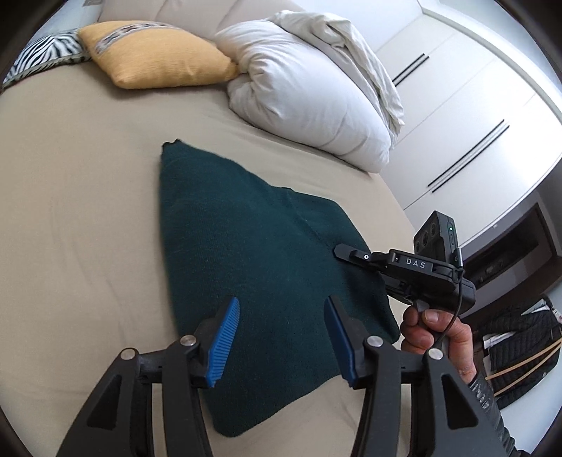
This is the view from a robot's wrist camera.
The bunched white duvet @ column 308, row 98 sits 38.6 centimetres from the camera.
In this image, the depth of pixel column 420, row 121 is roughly 131.9 centimetres.
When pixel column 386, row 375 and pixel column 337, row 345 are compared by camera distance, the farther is pixel column 337, row 345.
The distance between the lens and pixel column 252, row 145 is 38.9 centimetres.
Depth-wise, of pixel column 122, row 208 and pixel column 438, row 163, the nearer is pixel column 122, row 208.
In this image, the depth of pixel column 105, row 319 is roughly 11.9 centimetres.
